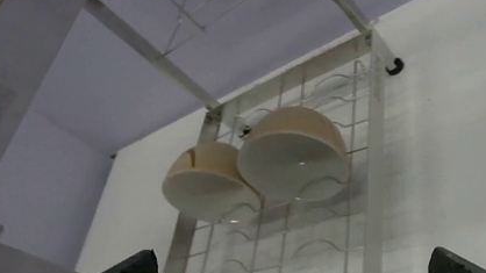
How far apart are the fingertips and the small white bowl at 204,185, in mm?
378 millimeters

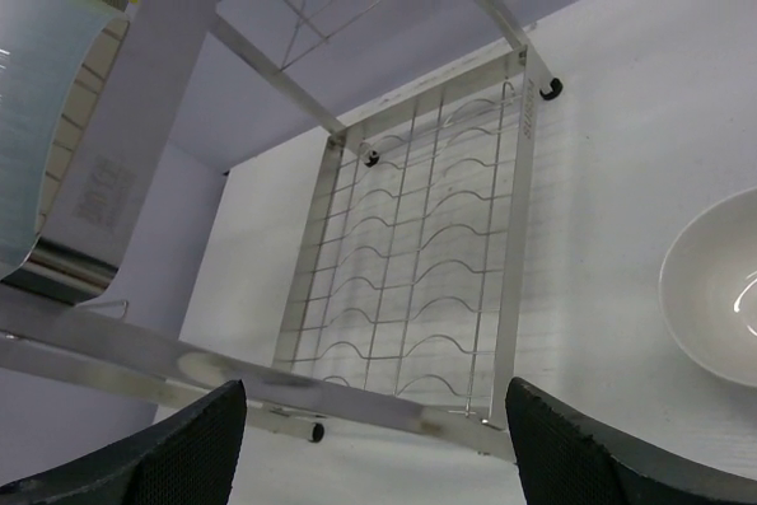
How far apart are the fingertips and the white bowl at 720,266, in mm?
273 millimeters

